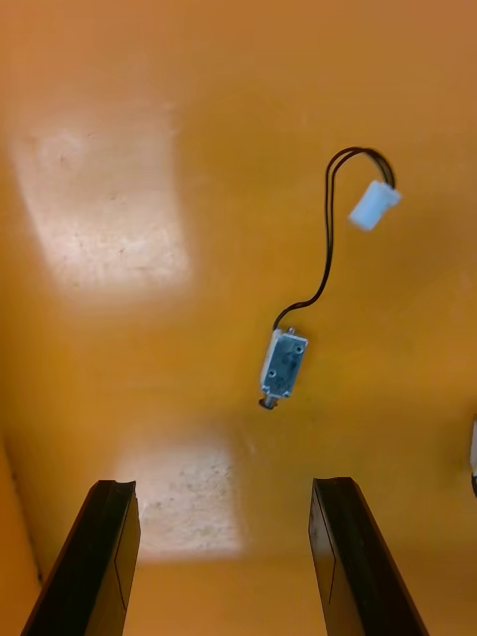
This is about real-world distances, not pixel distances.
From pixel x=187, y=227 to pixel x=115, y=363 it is 2.2 inches.
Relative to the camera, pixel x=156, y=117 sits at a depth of 4.9 inches.
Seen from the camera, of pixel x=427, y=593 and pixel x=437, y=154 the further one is pixel x=427, y=593.
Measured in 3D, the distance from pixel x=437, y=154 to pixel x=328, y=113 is 1.4 inches.
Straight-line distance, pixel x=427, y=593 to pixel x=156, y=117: 8.1 inches.
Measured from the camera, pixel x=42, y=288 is 5.4 inches away.
